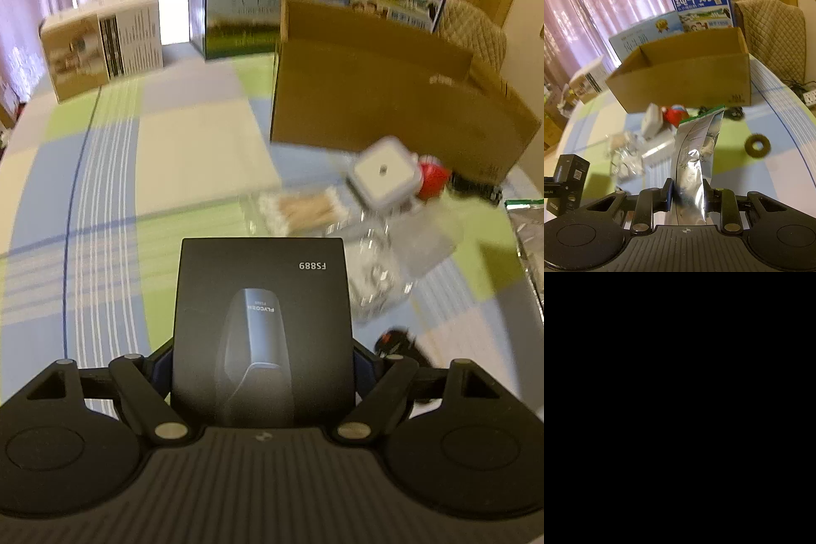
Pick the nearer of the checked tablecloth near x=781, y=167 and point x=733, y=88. The checked tablecloth near x=781, y=167.
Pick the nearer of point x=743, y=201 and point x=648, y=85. Point x=743, y=201.
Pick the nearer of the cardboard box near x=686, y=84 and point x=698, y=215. Point x=698, y=215.
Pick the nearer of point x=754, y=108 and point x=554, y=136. Point x=754, y=108.
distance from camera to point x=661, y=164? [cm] 30.4 cm.
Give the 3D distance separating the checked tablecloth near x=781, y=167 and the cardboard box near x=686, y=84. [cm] 24.1 cm.
